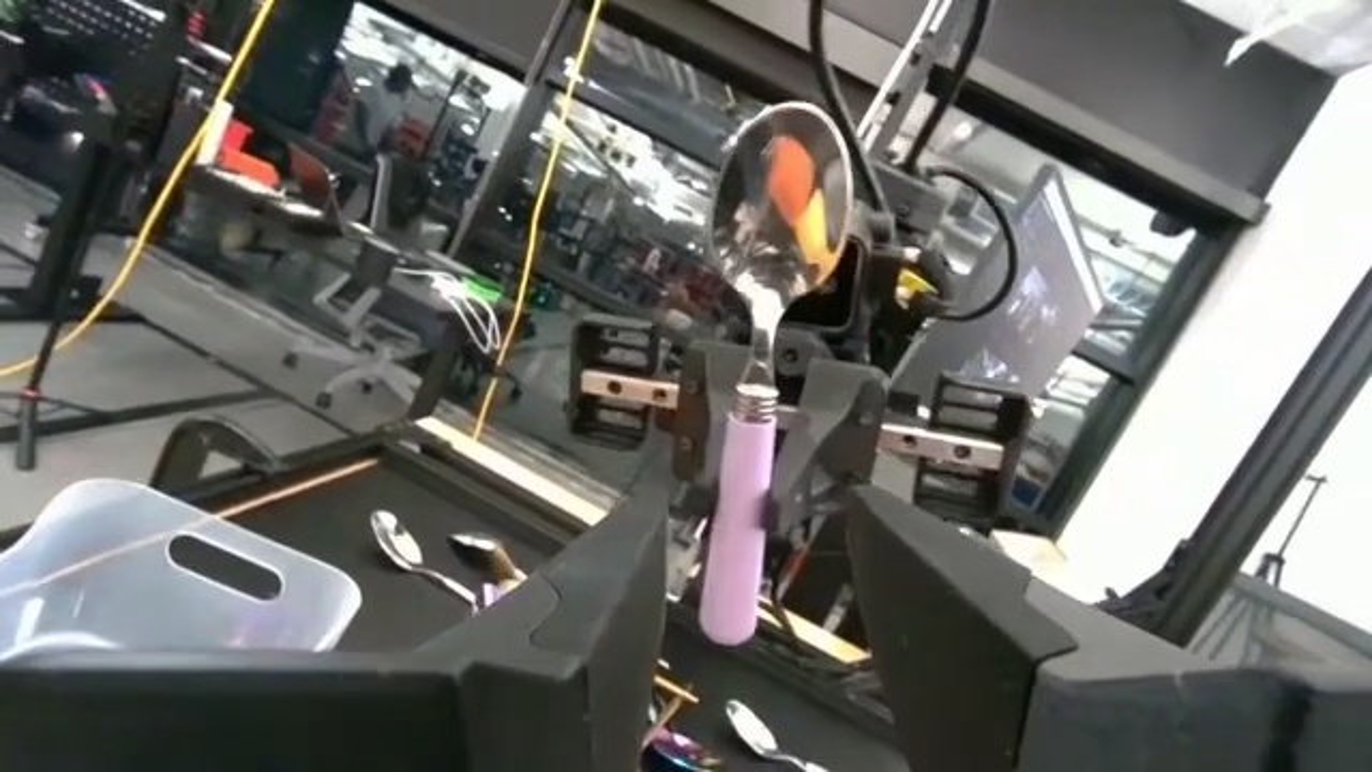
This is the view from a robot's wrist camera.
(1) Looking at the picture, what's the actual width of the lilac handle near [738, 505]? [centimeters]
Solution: 1.6
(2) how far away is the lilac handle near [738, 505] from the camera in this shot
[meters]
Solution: 0.203
